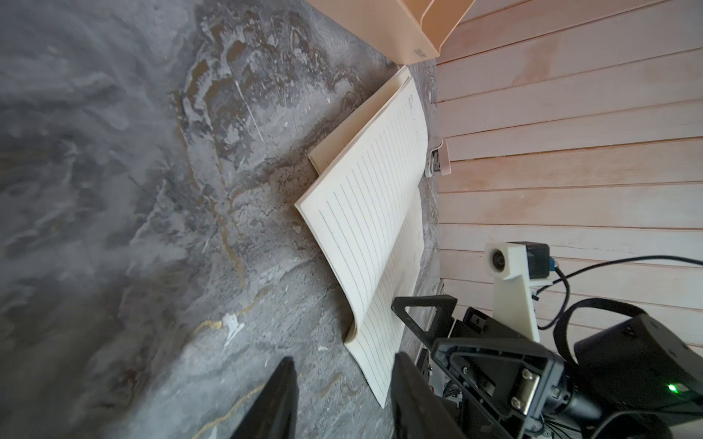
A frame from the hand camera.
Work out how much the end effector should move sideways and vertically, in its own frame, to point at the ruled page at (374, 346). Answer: The alignment correction needed for the ruled page at (374, 346) in the end effector's frame is 3.0 cm to the right and 13.0 cm down.
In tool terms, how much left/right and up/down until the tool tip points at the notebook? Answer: Just 1.0 cm to the right and 2.2 cm up.
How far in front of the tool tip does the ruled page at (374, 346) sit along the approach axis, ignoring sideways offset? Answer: Close to 11.0 cm.
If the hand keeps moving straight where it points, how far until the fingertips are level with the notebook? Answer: The notebook is 9.1 cm ahead.
